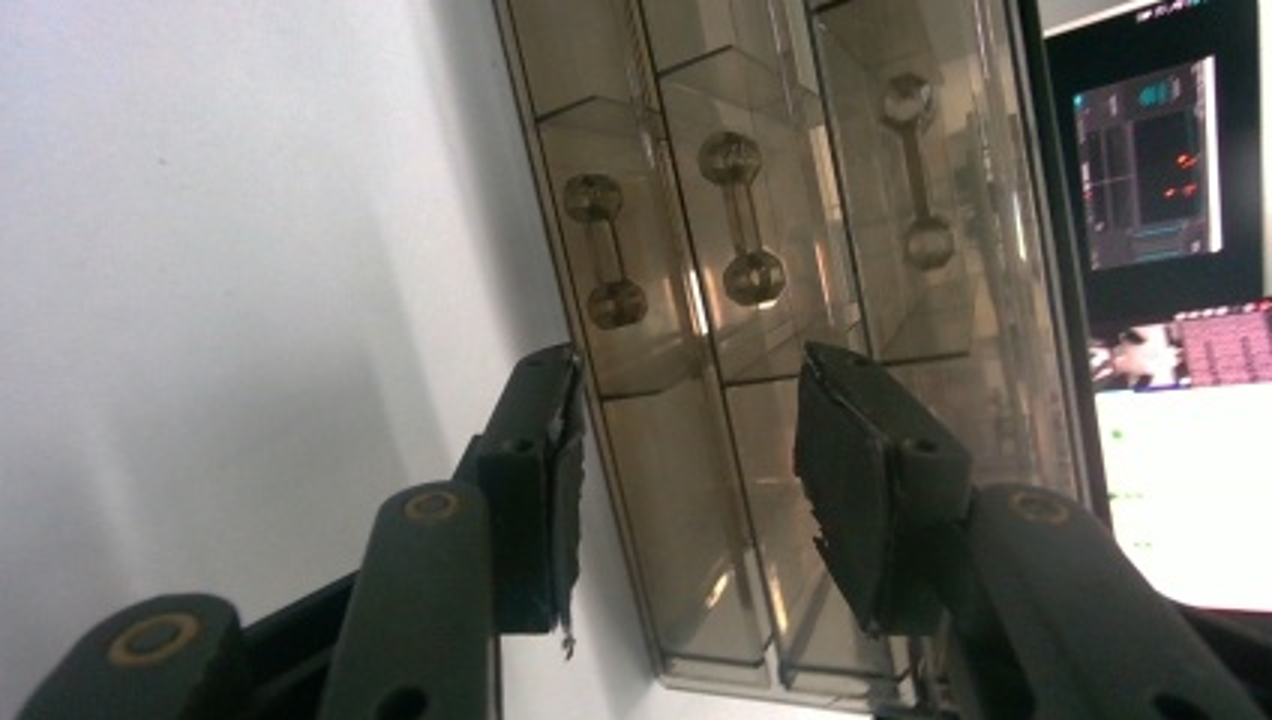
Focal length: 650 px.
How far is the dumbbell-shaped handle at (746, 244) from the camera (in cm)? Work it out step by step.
Actual size: about 3.8 cm
Endpoints: (724, 130), (759, 307)
Size in pixels = sqrt((759 - 724)^2 + (307 - 130)^2) = 180 px
Depth = focal length * actual size / size in pixels = 650 * 3.8 / 180 = 13.7 cm
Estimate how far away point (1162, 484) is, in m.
1.41
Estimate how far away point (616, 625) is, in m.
0.17
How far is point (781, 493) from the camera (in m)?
0.15
